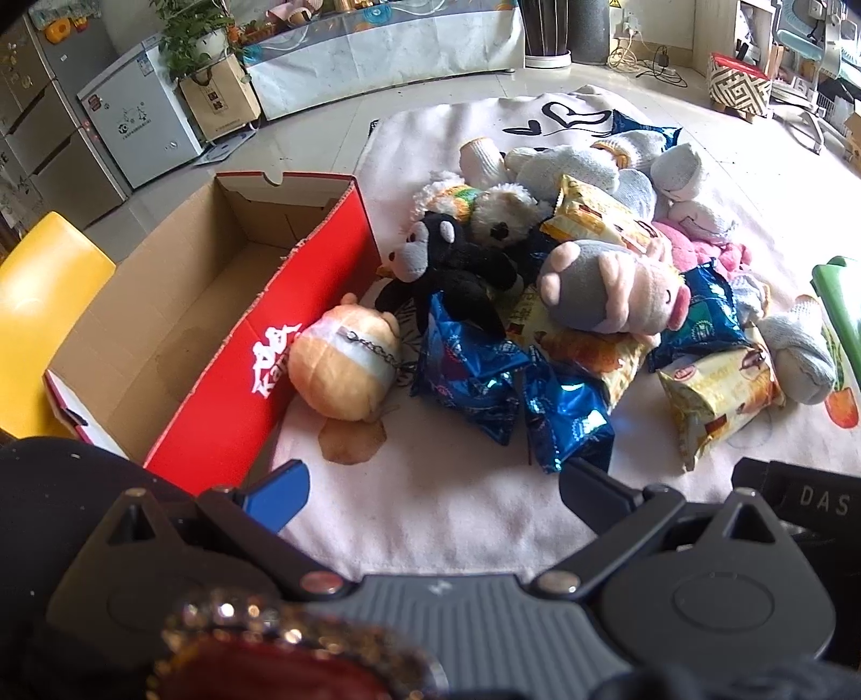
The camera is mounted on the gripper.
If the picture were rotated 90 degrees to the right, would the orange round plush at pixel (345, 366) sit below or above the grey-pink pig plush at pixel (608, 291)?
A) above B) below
A) above
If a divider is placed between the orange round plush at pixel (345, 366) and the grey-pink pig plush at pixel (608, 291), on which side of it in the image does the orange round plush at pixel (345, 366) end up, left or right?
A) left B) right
A) left
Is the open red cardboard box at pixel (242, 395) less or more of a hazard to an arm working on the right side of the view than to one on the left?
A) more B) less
B) less
